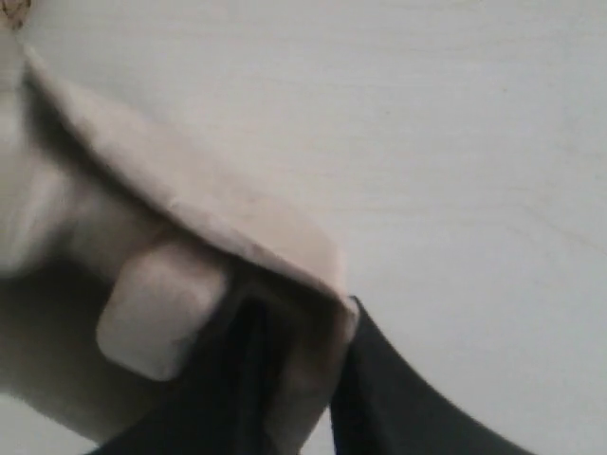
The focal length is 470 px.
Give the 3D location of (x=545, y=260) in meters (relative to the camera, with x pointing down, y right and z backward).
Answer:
(0.014, 0.065, -0.126)

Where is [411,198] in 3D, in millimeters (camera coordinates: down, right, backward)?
(-2, 31, -131)

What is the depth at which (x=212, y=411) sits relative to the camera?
0.070 metres

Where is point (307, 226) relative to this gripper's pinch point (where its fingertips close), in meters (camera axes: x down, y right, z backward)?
(-0.026, 0.002, -0.017)

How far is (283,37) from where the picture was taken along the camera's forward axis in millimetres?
130

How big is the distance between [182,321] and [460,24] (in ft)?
0.325

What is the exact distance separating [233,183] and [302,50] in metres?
0.042

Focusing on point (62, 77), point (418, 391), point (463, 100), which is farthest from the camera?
point (62, 77)

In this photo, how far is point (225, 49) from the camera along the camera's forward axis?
0.134 metres

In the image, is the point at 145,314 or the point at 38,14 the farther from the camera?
the point at 38,14

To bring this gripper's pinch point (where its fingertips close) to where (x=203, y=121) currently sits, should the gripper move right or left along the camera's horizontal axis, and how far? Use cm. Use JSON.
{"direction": "left", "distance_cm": 2.9}

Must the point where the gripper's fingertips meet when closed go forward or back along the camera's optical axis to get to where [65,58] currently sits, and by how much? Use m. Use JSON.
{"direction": "forward", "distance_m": 0.024}

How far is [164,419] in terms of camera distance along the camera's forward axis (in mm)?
68

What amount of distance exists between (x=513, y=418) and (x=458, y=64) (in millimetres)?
101

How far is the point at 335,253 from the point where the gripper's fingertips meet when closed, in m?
0.027

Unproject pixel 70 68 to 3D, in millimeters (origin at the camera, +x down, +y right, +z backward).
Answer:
(-42, -71, -144)

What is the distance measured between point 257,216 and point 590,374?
0.102m

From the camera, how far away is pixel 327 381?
9.8 cm

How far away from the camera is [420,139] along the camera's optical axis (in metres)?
0.127

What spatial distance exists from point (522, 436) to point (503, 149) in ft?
0.273

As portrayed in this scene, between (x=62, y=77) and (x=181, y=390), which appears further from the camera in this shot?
(x=62, y=77)

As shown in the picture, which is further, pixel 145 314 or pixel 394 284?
pixel 394 284

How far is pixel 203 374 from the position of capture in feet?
0.268

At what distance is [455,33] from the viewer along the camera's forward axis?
12.1 cm

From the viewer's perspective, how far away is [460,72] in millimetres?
122

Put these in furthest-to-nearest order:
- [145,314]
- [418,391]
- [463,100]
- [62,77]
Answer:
[62,77]
[463,100]
[145,314]
[418,391]

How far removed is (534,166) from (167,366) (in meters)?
0.102
